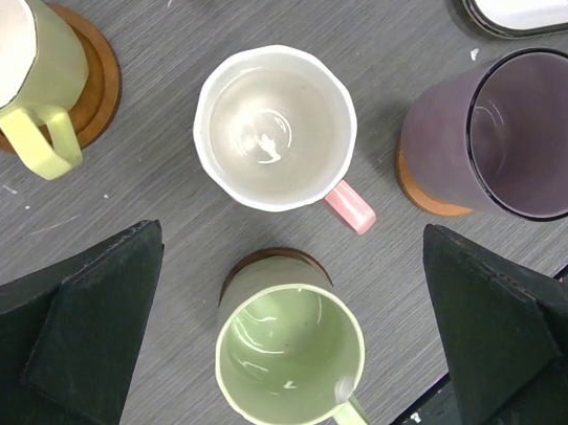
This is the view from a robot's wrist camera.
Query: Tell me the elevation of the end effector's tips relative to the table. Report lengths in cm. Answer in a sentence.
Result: The fingertips are 20 centimetres off the table.
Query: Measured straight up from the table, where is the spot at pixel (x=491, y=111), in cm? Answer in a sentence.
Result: Measured up from the table, the spot at pixel (x=491, y=111) is at 5 centimetres.
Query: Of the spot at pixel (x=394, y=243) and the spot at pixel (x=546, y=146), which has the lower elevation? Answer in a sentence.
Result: Of the spot at pixel (x=394, y=243) and the spot at pixel (x=546, y=146), the spot at pixel (x=394, y=243) is lower.
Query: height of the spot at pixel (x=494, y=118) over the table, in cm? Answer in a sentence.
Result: Measured up from the table, the spot at pixel (x=494, y=118) is at 5 centimetres.
